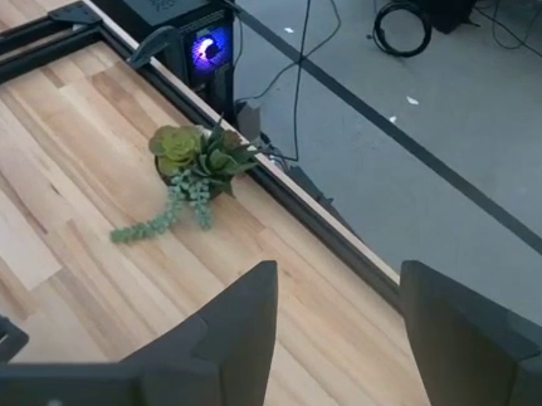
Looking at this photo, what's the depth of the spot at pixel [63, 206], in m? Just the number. 0.54
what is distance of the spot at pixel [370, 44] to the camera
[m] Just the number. 2.10
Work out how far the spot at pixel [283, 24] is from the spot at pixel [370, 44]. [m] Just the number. 0.47
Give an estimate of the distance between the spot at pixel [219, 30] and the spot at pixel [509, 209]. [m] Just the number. 1.37
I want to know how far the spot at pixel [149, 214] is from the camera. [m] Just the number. 0.54
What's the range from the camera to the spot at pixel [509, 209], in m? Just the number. 1.66
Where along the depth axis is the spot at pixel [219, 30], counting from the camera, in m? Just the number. 1.14
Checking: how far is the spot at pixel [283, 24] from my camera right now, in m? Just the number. 2.12
